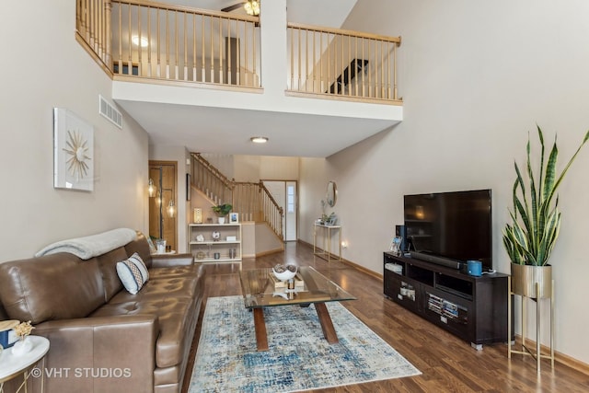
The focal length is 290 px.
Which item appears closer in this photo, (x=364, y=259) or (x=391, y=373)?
(x=391, y=373)

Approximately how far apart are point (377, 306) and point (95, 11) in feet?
15.0

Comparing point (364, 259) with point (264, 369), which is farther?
point (364, 259)

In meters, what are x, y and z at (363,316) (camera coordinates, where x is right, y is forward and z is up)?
(0.77, 3.25, -1.32)

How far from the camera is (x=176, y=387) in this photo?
1746 millimetres

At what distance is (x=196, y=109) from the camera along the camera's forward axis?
364 cm

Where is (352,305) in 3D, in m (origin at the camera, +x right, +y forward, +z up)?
(0.70, 3.59, -1.32)

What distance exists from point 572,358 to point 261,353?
234cm

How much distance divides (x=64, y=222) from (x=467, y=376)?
331cm

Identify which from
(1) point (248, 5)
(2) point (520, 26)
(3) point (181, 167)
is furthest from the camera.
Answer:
(3) point (181, 167)

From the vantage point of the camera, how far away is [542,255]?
7.13 ft

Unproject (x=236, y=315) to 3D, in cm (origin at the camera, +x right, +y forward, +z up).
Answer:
(-64, 326, -131)

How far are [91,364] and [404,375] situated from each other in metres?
2.00

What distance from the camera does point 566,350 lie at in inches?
88.0

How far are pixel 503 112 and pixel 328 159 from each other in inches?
190

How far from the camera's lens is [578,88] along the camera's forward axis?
2.17 meters

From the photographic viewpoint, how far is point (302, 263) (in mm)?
6285

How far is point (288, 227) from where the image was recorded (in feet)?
33.6

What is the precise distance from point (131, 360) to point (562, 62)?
3.62m

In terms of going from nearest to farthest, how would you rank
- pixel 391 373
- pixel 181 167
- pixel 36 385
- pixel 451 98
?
pixel 36 385 < pixel 391 373 < pixel 451 98 < pixel 181 167

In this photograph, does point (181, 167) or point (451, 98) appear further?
point (181, 167)

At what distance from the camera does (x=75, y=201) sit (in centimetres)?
259

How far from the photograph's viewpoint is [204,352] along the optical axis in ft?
8.02
